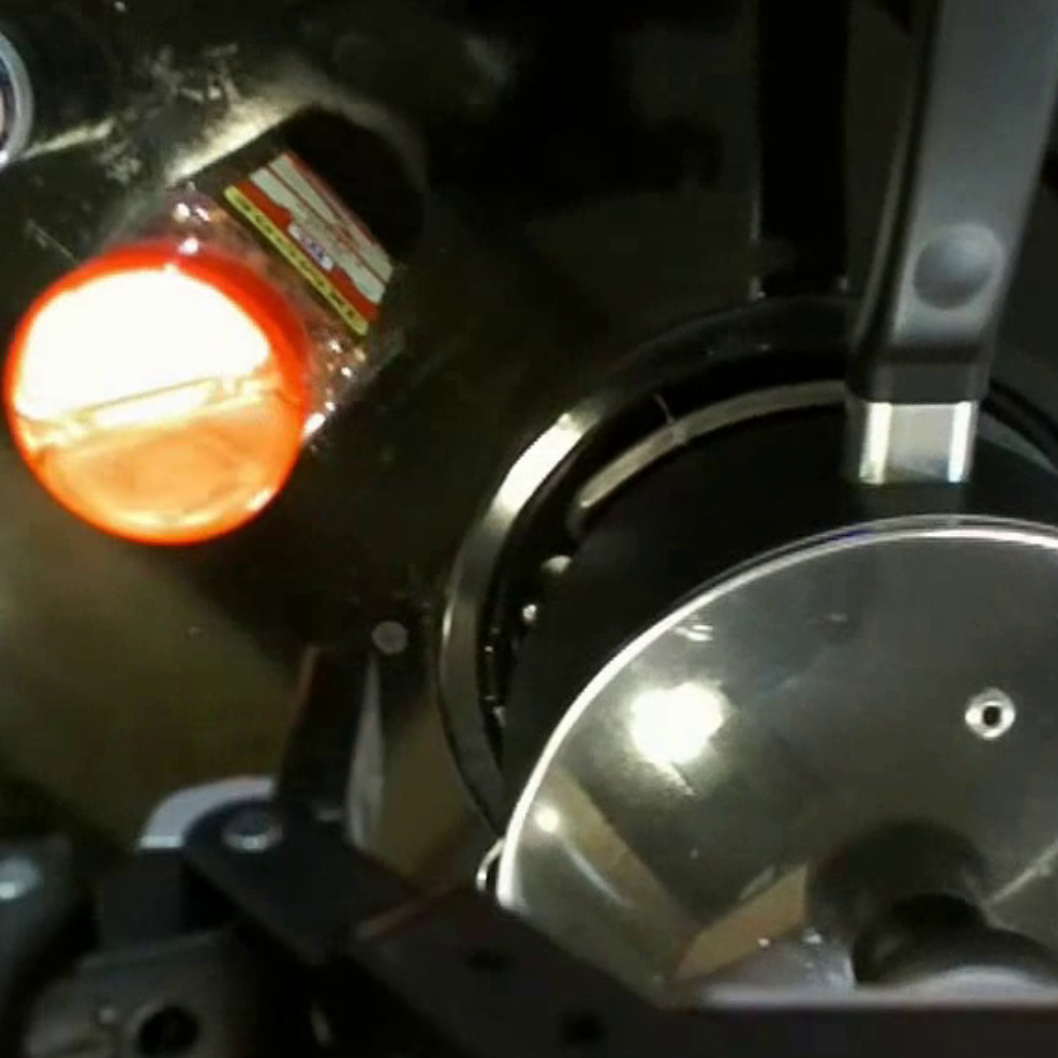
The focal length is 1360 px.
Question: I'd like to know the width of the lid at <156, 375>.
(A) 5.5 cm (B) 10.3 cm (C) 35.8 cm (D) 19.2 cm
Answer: A

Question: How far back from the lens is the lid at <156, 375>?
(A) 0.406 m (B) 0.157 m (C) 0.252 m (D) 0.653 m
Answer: C

